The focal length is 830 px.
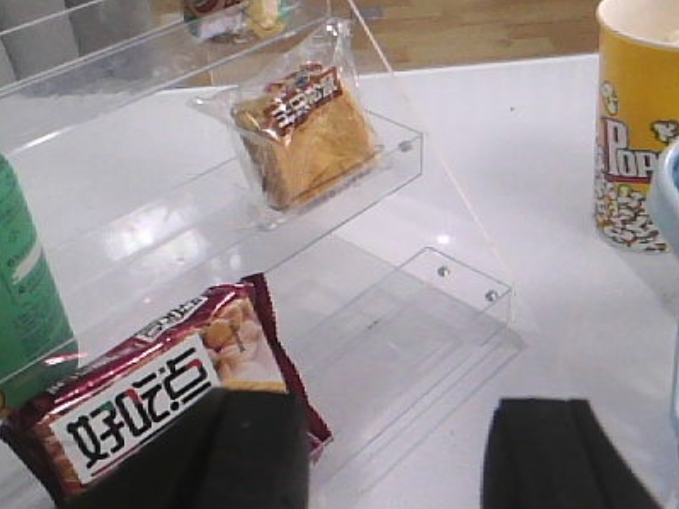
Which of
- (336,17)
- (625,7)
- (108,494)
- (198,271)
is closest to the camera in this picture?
(108,494)

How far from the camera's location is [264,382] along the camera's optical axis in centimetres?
45.3

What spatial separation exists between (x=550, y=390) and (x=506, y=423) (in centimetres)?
45.3

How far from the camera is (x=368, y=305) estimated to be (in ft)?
2.027

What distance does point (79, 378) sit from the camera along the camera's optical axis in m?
0.398

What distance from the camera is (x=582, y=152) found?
2.507 feet

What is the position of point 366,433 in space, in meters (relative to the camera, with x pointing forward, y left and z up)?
(0.521, -0.017, -0.112)

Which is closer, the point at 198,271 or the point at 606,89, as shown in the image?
the point at 198,271

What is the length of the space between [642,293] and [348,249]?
0.231 m

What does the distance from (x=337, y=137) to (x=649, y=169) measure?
0.234 meters

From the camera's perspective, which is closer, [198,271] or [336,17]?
[198,271]

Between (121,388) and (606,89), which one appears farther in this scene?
(606,89)

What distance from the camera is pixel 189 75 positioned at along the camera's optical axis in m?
0.504

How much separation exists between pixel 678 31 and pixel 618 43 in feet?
0.268

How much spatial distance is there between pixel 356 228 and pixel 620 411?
0.271 metres

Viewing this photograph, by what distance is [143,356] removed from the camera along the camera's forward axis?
0.407 m

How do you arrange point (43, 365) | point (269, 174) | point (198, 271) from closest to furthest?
1. point (43, 365)
2. point (198, 271)
3. point (269, 174)

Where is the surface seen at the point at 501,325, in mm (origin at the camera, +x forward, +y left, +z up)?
(588, -115, -51)

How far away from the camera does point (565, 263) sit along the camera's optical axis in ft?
2.094

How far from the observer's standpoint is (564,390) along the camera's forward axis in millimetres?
536

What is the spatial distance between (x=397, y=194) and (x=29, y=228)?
15.52 inches

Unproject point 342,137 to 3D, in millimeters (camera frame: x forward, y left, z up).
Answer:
(532, -2, 75)

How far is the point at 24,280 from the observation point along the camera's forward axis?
389 millimetres
